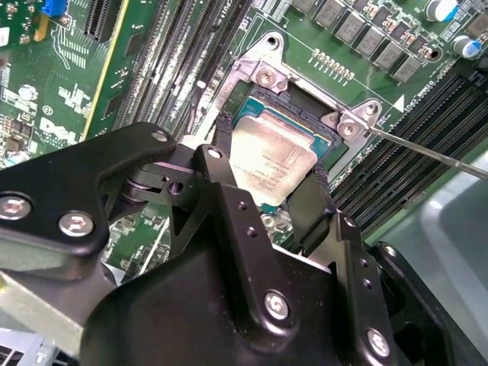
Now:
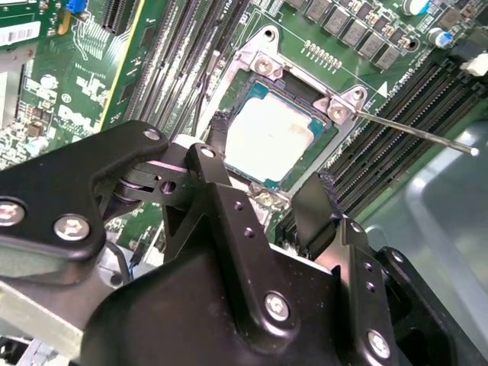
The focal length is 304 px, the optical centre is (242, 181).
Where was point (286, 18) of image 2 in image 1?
[292, 24]
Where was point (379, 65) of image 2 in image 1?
[396, 78]
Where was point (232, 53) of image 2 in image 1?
[231, 63]
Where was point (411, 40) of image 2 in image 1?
[433, 49]
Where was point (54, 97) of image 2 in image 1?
[34, 109]
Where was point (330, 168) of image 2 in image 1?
[338, 187]
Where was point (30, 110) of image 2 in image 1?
[8, 123]
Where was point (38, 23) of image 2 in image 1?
[7, 29]
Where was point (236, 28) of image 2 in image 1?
[236, 35]
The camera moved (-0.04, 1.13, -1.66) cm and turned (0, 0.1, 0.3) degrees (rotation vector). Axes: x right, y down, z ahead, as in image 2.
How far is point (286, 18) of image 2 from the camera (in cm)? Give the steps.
Match in image 1: (292, 24)
Lens distortion: small
Corrected for the turn = (292, 24) rotated by (0, -0.1, -0.3) degrees = (291, 24)
Shift in y = 24 − 18 = 6 px, too small to triangulate
Depth by eye ≈ 14.2 cm
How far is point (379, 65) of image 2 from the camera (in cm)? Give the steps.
Match in image 1: (396, 78)
Lens distortion: small
Corrected for the turn = (396, 78) rotated by (0, -0.1, -0.3) degrees = (395, 77)
Shift in x = 395 − 379 = 16 px
Pixels from centre = 395 − 242 = 153 px
Depth = (focal length × move right − pixels from centre × move ahead) / shift = (304 × (-0.04) − 153 × (-1.66)) / 16 = (-12.16 − (-253.98)) / 16 = 241.82 / 16 = 15.1 cm
